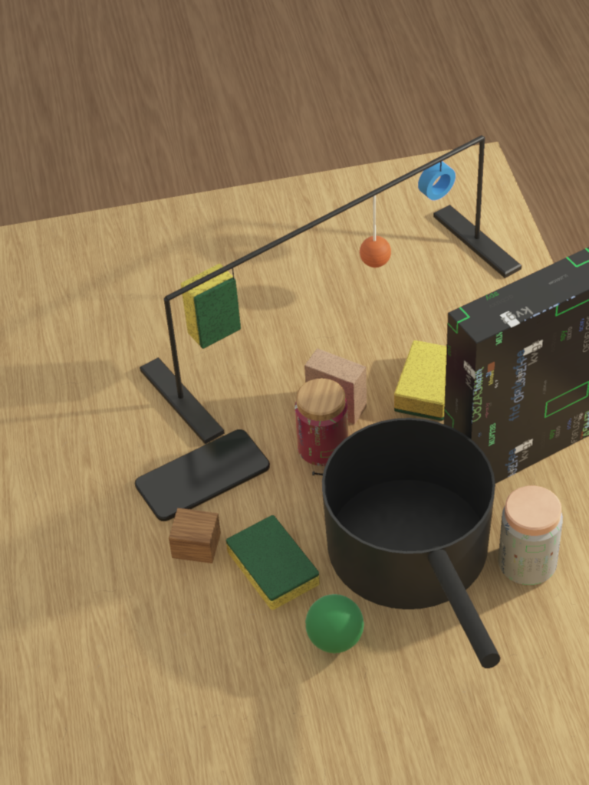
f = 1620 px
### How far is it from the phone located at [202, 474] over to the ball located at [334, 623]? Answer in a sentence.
The 3D distance between the phone located at [202, 474] and the ball located at [334, 623] comes to 0.31 m.

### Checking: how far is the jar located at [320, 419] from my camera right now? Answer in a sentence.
The distance between the lens and the jar located at [320, 419] is 1.98 m.

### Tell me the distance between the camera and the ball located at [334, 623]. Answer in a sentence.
The camera sees the ball located at [334, 623] at a depth of 1.82 m.

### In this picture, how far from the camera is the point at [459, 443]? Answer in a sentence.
The range from the camera to the point at [459, 443] is 1.94 m.

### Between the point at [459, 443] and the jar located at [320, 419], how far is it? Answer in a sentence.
The Euclidean distance from the jar located at [320, 419] to the point at [459, 443] measures 0.17 m.

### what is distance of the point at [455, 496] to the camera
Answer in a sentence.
Measured from the camera, the point at [455, 496] is 2.00 m away.

